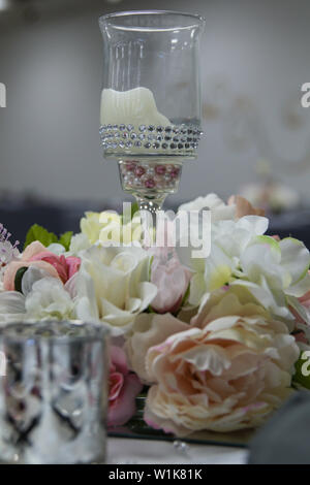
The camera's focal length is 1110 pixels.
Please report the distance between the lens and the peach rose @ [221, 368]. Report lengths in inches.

34.1

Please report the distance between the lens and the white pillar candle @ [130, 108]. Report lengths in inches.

41.8

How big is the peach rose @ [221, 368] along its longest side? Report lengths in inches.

5.2

